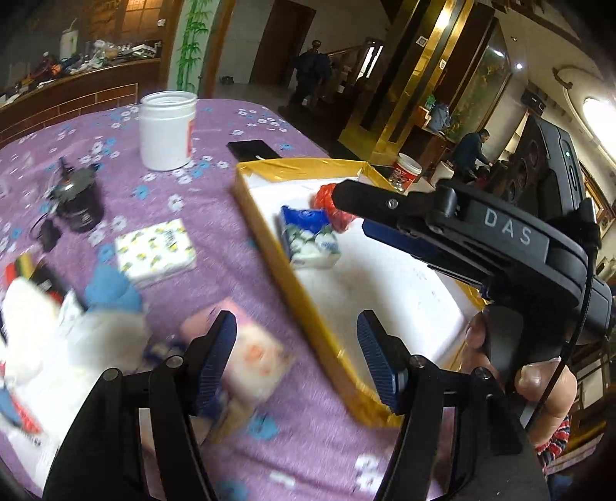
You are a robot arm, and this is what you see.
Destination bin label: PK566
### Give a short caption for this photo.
Gripper over a cluttered flowered tablecloth

### Is the white jar at pixel (168, 129) or the blue cloth at pixel (112, 289) the nearer one? Reply in plain English.
I'd say the blue cloth.

### Distance of the yellow-patterned tissue pack at pixel (156, 251) from the lens (cm)? Reply in plain English.
The depth is 18.7 centimeters.

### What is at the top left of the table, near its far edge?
It is a white plastic tub.

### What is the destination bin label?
The destination bin label is PK566.

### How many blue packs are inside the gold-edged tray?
There is one blue pack in the tray.

